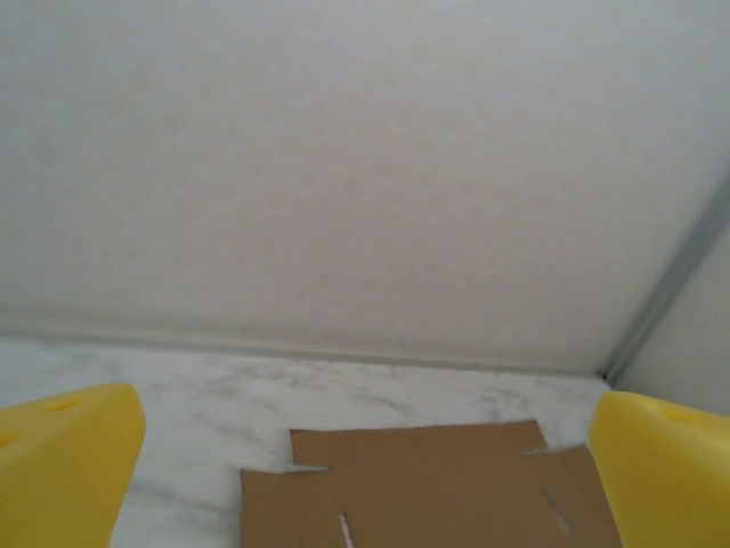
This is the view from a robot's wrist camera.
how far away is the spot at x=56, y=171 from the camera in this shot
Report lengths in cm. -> 49.7
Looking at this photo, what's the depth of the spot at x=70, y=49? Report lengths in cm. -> 44.2
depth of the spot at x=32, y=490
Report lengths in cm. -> 6.6
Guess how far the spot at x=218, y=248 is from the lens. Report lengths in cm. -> 58.9
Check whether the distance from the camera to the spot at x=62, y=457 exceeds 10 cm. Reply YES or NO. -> NO
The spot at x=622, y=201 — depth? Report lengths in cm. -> 70.7
